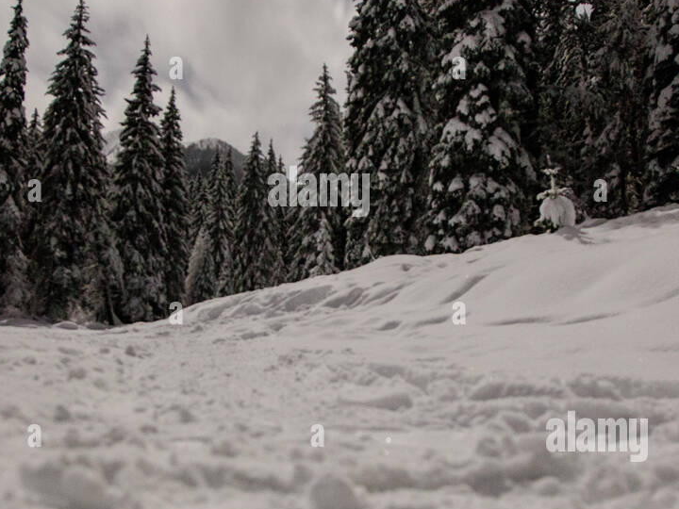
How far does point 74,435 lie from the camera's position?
8.51 feet

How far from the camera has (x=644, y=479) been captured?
2.56 metres

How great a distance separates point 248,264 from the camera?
39.6 meters

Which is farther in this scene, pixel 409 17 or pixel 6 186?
pixel 6 186

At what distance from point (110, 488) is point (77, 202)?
25.5 metres

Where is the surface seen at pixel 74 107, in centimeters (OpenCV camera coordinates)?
(-1300, -721, 2474)

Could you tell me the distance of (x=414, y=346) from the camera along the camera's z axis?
5856 mm

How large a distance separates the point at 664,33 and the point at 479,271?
480 inches

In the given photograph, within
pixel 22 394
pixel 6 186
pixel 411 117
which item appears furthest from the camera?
pixel 6 186

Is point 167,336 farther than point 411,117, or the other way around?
point 411,117

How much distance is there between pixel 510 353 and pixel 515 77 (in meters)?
11.2

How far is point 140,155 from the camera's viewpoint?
26.5 metres

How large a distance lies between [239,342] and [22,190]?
23355 mm

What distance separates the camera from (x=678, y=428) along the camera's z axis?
3147mm

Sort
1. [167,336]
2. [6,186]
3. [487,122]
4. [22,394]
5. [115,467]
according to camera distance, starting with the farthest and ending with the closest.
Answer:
[6,186]
[487,122]
[167,336]
[22,394]
[115,467]

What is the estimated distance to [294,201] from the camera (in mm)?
39851

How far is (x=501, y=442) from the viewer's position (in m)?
2.94

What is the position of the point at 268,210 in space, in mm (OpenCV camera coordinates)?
(-5687, -3511, 40756)

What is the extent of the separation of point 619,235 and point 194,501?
9254 millimetres

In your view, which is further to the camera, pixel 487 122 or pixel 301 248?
pixel 301 248

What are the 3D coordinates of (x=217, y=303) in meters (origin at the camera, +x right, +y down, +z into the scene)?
(-2.55, 1.01, 10.74)

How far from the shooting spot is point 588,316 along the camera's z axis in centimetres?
588

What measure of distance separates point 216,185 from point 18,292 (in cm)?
1770
